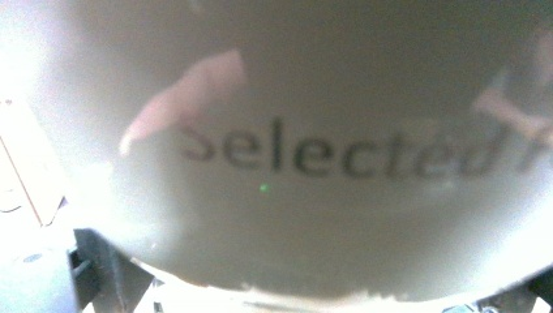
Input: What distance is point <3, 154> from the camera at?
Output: 44.4 in
